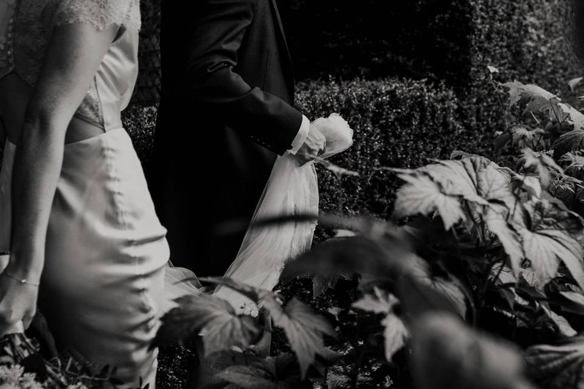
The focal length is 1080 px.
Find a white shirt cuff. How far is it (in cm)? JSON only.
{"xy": [300, 135], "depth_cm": 219.8}
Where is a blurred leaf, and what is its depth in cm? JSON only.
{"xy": [345, 258], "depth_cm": 135.2}
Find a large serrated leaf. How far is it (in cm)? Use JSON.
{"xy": [208, 324], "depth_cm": 146.7}
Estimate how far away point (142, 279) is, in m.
1.824
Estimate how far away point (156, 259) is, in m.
1.862
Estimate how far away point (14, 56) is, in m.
1.793
